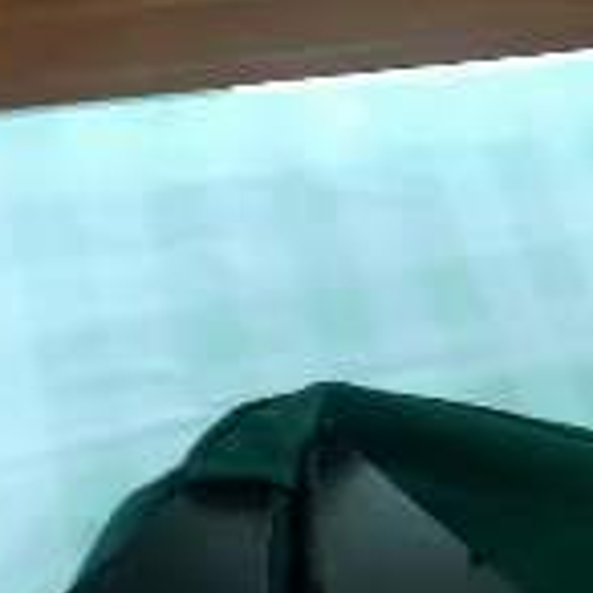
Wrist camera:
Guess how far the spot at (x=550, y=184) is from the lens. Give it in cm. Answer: 62.3
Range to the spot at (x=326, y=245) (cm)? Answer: 56.5
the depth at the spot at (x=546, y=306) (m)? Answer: 0.591
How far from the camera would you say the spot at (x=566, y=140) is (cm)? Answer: 63.9
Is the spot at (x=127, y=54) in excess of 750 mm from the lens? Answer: No
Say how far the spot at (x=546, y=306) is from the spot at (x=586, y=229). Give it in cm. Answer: 6.5
